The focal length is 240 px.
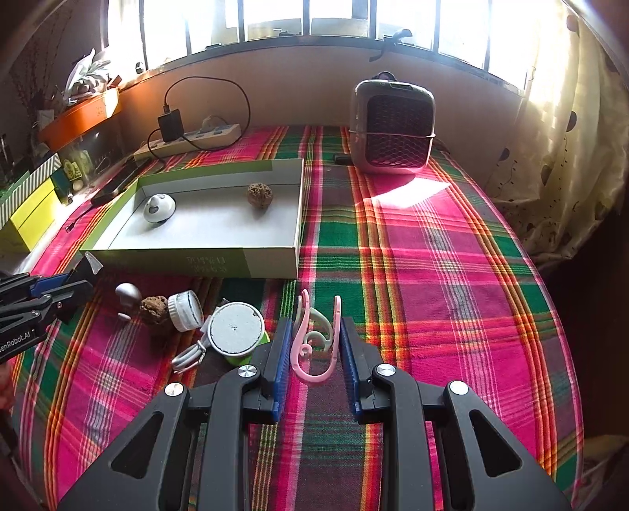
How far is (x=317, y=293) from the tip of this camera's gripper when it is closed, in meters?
0.055

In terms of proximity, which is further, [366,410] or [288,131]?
[288,131]

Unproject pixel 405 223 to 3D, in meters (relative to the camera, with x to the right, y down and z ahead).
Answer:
(0.099, -0.043, 0.241)

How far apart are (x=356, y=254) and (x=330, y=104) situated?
41.3 centimetres

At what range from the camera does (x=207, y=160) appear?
1.184 ft

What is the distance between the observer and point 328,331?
0.123 m

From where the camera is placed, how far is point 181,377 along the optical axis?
0.134 meters

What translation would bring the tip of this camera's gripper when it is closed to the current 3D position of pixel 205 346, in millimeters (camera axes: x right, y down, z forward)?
(-74, 19, 15)

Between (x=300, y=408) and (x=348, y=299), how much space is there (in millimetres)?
87

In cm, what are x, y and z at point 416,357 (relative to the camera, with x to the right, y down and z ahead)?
(7.0, 6.3, 14.4)

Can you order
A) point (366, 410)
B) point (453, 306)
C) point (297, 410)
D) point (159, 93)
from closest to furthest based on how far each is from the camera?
point (366, 410)
point (297, 410)
point (453, 306)
point (159, 93)

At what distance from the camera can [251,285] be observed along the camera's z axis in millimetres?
186

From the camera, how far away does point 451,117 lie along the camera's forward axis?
0.418 meters

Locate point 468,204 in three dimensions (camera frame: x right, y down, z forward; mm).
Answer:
(211, -80, 274)

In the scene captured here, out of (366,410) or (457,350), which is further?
(457,350)

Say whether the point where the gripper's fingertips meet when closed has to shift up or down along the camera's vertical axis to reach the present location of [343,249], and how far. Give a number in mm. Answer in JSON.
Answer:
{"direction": "up", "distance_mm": 49}

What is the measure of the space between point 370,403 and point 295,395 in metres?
0.079

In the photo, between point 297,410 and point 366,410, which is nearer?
point 366,410

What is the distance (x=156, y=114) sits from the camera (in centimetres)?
44.6

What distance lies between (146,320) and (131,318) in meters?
0.045

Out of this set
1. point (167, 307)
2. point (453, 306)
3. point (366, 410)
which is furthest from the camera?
point (453, 306)

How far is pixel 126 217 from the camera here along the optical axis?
0.248 meters

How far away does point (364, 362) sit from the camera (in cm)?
8.2

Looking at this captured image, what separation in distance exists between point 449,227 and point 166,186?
0.364 m

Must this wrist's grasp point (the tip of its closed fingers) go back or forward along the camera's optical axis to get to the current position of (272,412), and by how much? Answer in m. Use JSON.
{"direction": "back", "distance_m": 0.064}

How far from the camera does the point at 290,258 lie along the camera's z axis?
172mm

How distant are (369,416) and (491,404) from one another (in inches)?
4.96
